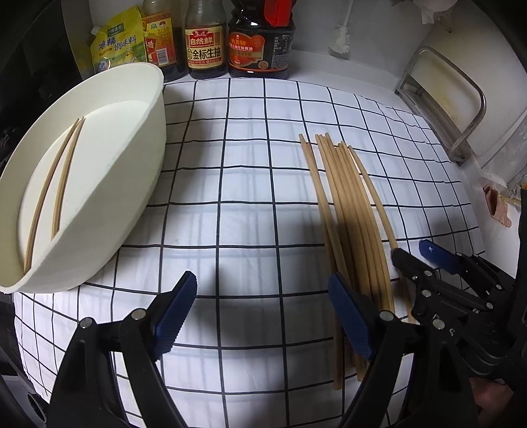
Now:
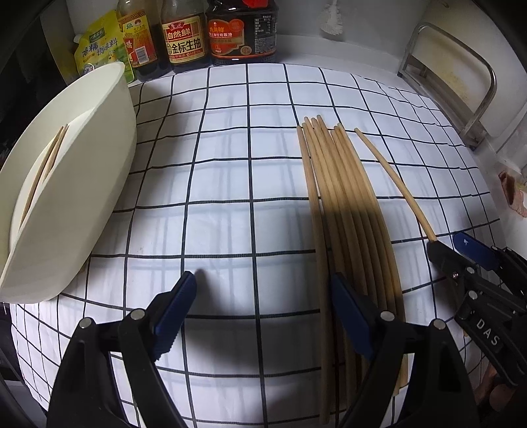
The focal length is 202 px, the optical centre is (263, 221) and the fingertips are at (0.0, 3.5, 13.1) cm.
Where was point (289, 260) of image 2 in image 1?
[305, 251]
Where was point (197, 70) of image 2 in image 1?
[218, 79]
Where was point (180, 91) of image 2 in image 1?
[202, 97]
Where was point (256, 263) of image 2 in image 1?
[279, 253]
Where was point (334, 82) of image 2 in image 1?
[339, 102]
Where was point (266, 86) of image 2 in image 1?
[281, 102]
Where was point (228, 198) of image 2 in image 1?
[254, 200]
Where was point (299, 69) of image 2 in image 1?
[310, 88]
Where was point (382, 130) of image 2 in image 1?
[378, 148]
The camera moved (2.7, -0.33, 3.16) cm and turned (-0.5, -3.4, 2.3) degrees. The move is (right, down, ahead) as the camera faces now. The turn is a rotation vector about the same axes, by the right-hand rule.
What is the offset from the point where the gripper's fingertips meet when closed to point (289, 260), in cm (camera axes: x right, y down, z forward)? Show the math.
In image 1: (305, 251)
Lens distortion: small
Without the rotation = (305, 251) rotated by (0.5, 3.4, -2.3) degrees = (319, 248)
Parallax in x = 319 - 289 = 30 px
Pixels from centre = 319 - 263 = 56 px
Depth = (focal length * move right - pixels from centre * move ahead) / parallax = (202 * 2.7 - 56 * 3.16) / 30 = (545.4 - 176.96) / 30 = 368.44 / 30 = 12.3 cm
Right of the camera = (x - centre x) * depth / focal length = (289 - 263) * 12.3 / 202 = 1.6 cm
Down from the camera = (y - centre y) * depth / focal length = (260 - 221) * 12.3 / 202 = 2.4 cm
Offset = (right, down, depth) - fingertips = (1.6, 2.4, 12.3) - (0.0, 3.5, 13.1) = (1.6, -1.1, -0.8) cm
If I closed now, would that point be between the fingertips? maybe
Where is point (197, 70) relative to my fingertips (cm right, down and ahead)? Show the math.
In image 1: (218, 79)
Lens distortion: too large to triangulate
Depth by eye ~ 18.9 cm
Right of the camera ~ -8.1 cm
Down from the camera ~ -18.6 cm
Offset = (right, down, depth) - fingertips = (-8.1, -18.6, 18.9) - (0.0, 3.5, 13.1) = (-8.1, -22.1, 5.8) cm
If I closed now, would that point be between the fingertips? no
